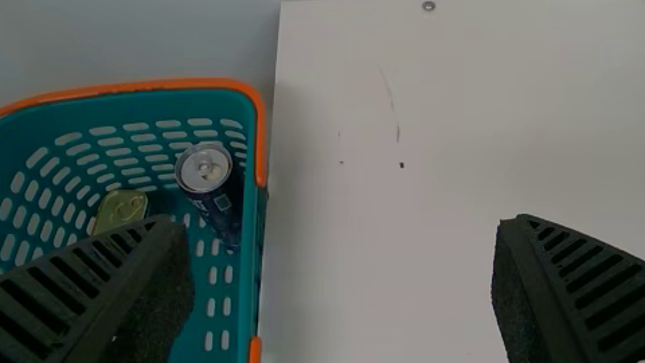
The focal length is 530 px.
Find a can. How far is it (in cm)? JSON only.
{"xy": [122, 207], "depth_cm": 59.7}
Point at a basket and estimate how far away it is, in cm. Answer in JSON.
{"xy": [32, 171], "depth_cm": 51.5}
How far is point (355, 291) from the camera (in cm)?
45.0
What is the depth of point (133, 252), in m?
0.103
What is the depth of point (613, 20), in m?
0.572
